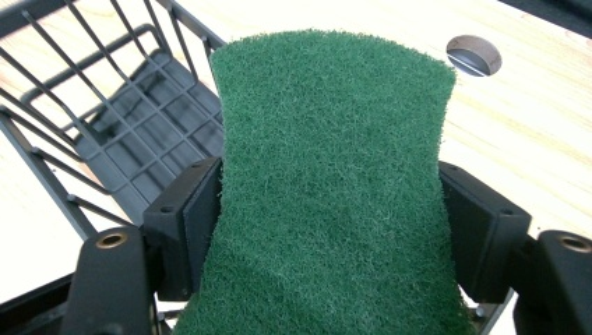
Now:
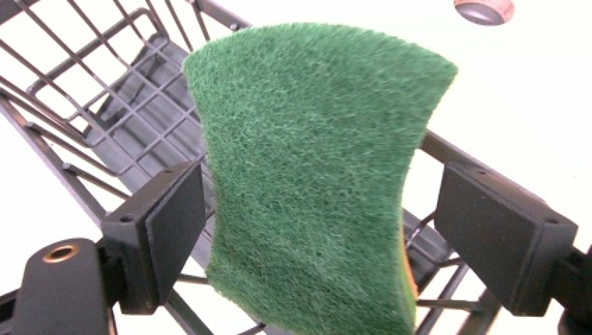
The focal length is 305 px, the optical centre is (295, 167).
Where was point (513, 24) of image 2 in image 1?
[498, 77]
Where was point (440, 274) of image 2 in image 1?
hidden
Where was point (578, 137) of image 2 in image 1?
[550, 189]
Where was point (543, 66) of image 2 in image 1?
[523, 119]
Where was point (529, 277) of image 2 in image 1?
on the gripper
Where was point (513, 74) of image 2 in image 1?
[496, 124]
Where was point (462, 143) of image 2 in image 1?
hidden
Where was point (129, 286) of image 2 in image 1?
on the gripper
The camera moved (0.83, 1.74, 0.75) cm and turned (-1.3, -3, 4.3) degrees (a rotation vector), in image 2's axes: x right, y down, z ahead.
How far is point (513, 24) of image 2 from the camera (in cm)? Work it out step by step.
Same point in image 1: (498, 77)
Lens distortion: small
Corrected for the turn = (498, 77) rotated by (1.3, 3, -4.3) degrees = (516, 50)
Shift in y = 50 - 24 = 26 px
Pixels from centre = 50 - 167 = -117 px
Depth = (focal length · move down - pixels from centre · move ahead) / shift = (305 · 1.74 - (-117) · 0.75) / 26 = (530.7 - (-87.75)) / 26 = 618.45 / 26 = 23.8 cm
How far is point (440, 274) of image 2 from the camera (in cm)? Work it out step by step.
Same point in image 1: hidden, so can't triangulate
Estimated depth ≈ 17.3 cm
